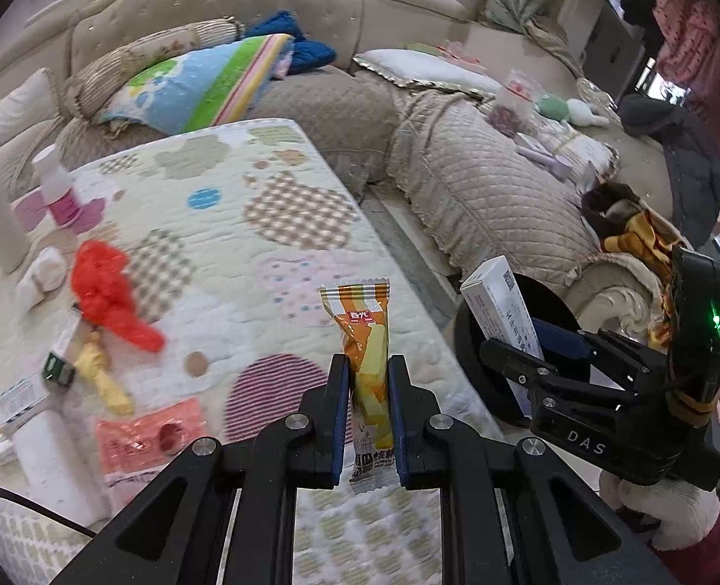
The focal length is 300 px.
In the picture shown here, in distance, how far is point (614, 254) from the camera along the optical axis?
1.606 ft

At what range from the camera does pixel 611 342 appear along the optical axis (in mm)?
164

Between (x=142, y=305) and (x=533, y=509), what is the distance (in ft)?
0.975

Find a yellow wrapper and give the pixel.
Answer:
[103, 380]

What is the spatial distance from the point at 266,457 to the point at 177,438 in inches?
6.14

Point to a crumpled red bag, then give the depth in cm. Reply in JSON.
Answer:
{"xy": [105, 291], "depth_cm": 17.8}

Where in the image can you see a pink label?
[64,209]

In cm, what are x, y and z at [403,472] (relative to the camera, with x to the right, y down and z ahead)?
(1.0, 4.4, 6.4)

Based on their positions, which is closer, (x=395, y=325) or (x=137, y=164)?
(x=395, y=325)

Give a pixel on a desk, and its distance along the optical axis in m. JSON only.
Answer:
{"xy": [273, 266], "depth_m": 0.277}

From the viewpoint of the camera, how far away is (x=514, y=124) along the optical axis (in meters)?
0.913

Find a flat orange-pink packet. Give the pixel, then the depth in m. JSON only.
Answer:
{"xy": [145, 439], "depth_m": 0.155}

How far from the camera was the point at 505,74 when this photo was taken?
1.173m

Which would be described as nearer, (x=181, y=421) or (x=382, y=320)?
(x=382, y=320)

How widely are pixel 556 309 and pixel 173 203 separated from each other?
0.516 m

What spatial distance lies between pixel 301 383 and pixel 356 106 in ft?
3.301

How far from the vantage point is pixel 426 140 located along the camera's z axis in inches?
37.85

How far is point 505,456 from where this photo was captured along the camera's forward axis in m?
0.065

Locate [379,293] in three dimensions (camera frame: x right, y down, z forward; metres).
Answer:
(0.009, 0.001, 0.137)

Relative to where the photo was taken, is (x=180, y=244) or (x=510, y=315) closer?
(x=510, y=315)

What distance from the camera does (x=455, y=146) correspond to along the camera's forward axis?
866mm

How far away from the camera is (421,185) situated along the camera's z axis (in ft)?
3.377
